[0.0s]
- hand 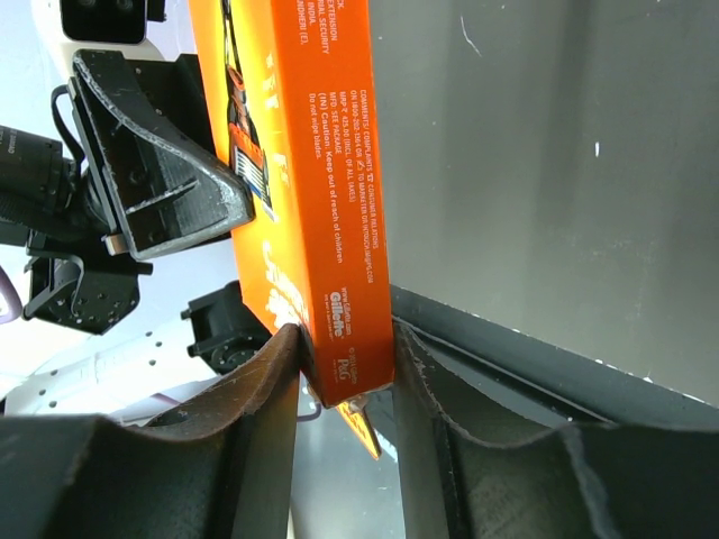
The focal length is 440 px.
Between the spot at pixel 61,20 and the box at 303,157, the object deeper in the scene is the spot at pixel 61,20.
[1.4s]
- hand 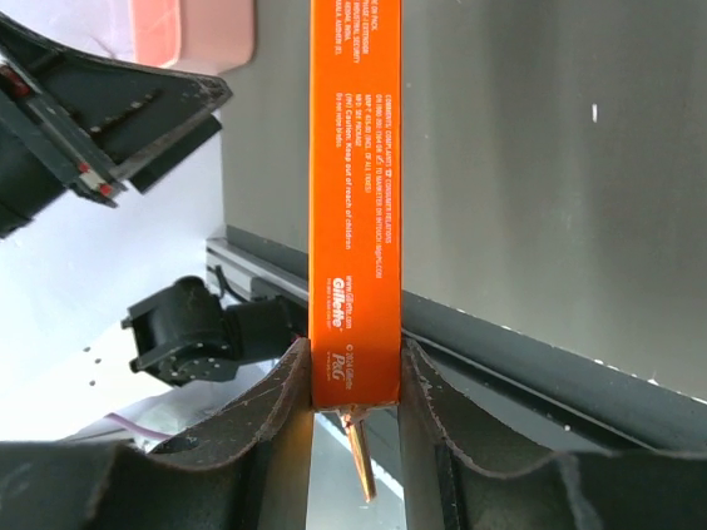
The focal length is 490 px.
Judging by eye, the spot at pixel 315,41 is 13.2 cm from the camera.
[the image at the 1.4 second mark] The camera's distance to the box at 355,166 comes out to 13.0 cm.
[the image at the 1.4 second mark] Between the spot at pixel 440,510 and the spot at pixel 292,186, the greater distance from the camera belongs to the spot at pixel 292,186.
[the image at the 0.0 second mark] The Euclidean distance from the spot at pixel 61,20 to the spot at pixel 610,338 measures 33.0 cm.
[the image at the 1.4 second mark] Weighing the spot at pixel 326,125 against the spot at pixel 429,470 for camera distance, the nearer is the spot at pixel 429,470.
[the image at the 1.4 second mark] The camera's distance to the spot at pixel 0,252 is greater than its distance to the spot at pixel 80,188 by 36.9 cm.
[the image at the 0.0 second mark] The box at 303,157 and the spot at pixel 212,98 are 9.4 cm apart.
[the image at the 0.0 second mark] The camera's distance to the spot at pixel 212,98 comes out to 17.9 cm.
